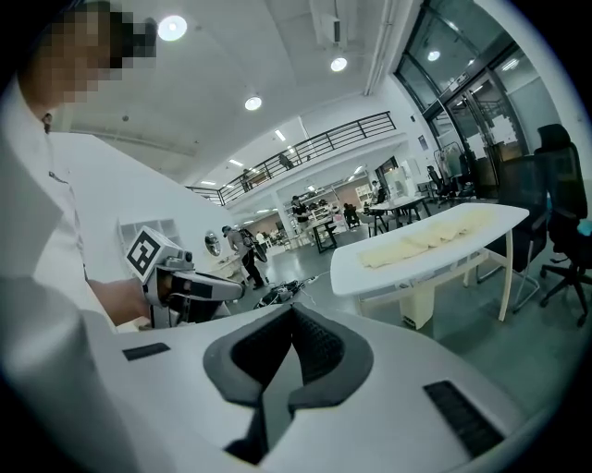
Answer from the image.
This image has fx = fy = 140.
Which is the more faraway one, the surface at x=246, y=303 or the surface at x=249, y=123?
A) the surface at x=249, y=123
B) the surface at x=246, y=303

A

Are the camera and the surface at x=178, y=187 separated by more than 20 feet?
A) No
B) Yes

A

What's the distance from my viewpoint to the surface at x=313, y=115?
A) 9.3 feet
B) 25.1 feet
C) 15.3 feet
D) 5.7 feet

C

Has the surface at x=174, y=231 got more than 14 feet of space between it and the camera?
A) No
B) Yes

A

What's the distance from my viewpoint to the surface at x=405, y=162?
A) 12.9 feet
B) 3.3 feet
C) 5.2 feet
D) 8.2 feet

A

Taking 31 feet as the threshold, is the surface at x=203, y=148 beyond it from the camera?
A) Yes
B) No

B

